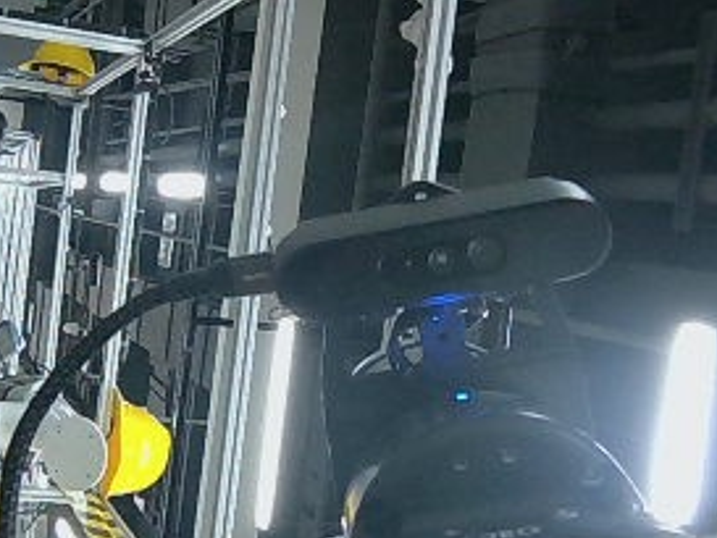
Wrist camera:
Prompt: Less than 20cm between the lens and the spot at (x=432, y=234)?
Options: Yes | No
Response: No

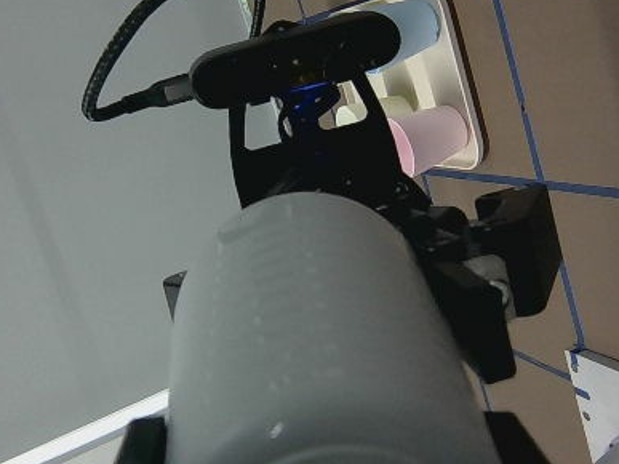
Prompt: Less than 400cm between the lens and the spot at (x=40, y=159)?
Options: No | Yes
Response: Yes

